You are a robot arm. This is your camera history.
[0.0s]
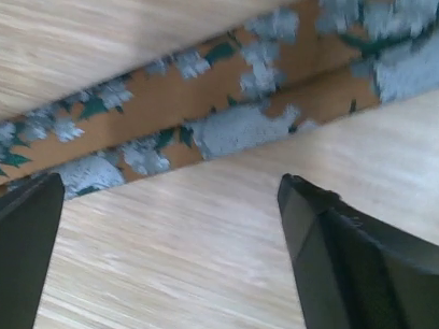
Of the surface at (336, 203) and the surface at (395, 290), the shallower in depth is the surface at (395, 290).
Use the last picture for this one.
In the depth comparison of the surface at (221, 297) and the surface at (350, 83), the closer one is the surface at (350, 83).
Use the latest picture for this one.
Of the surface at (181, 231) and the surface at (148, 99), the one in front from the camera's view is the surface at (148, 99).
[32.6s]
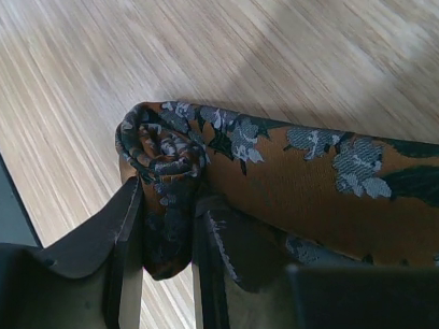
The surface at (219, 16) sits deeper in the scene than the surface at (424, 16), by 4 centimetres.
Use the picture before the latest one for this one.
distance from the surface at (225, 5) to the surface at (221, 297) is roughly 14 centimetres
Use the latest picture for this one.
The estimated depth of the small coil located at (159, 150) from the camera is 14 centimetres.
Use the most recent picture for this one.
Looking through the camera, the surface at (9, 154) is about 32 centimetres away.
